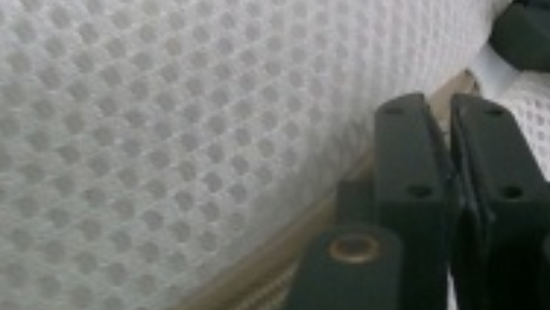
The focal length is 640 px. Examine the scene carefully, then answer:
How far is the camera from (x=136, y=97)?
97mm

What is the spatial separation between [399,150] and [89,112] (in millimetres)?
44

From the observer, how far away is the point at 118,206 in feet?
0.316

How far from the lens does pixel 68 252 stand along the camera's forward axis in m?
0.093

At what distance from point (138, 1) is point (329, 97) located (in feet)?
0.109

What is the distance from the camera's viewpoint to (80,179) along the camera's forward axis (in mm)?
93

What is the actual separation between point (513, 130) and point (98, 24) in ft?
0.204

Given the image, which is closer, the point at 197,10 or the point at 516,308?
the point at 516,308

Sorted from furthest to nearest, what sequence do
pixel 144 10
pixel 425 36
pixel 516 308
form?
1. pixel 425 36
2. pixel 144 10
3. pixel 516 308

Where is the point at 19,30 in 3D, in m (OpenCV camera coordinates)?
(-0.033, -0.016, 0.088)

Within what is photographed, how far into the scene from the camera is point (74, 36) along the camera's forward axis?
0.092 metres

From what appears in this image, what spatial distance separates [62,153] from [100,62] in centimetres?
1.4

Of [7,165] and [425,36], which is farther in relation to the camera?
[425,36]

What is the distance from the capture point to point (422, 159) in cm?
8.5

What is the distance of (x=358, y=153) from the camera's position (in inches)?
4.01

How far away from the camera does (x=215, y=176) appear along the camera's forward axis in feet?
0.341

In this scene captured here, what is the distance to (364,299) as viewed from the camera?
6.3 centimetres

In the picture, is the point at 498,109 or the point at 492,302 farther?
the point at 498,109

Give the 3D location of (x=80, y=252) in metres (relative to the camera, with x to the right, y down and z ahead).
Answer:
(-0.026, 0.013, 0.094)

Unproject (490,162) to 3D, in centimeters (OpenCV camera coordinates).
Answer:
(2.9, 0.1, 8.3)

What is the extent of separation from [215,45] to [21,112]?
1.19 inches

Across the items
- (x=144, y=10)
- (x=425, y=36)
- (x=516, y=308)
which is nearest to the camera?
(x=516, y=308)

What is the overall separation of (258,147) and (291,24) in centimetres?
2.2
